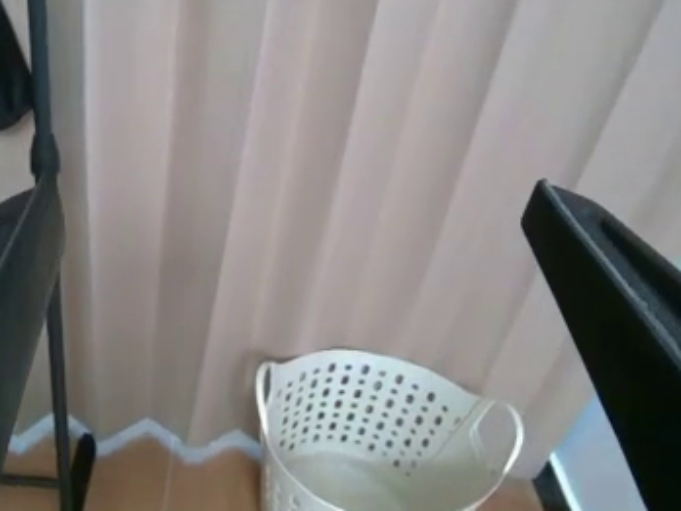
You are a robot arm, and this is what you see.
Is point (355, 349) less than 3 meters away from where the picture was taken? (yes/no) Yes.
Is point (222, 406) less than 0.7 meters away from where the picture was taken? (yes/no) No.
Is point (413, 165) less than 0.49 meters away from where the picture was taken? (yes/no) No.
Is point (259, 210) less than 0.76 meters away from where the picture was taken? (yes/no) No.
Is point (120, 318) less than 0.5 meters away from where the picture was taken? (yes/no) No.
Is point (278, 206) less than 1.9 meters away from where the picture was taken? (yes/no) Yes.
